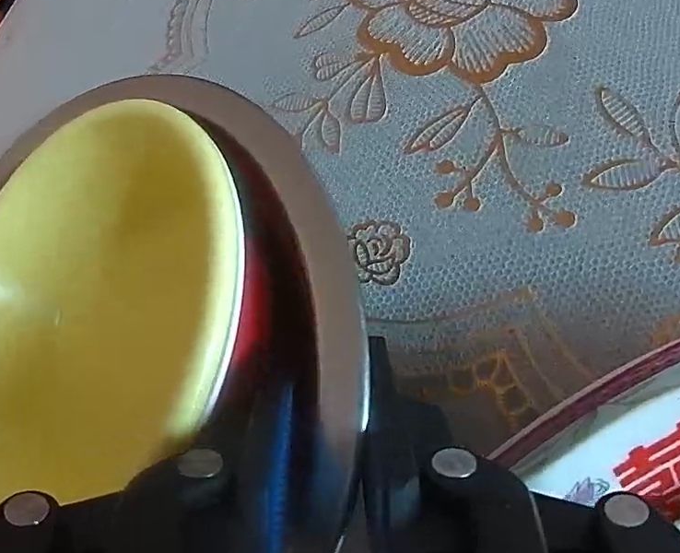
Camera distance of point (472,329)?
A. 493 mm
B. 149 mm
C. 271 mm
B.
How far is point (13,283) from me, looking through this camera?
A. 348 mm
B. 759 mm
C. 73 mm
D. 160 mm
D.
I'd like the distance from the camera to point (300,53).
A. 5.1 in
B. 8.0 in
B.
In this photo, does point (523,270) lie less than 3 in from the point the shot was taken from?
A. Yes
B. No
B.
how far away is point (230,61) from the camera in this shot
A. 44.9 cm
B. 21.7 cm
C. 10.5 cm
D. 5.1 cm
B.
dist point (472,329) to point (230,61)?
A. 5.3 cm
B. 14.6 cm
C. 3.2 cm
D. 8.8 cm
B.
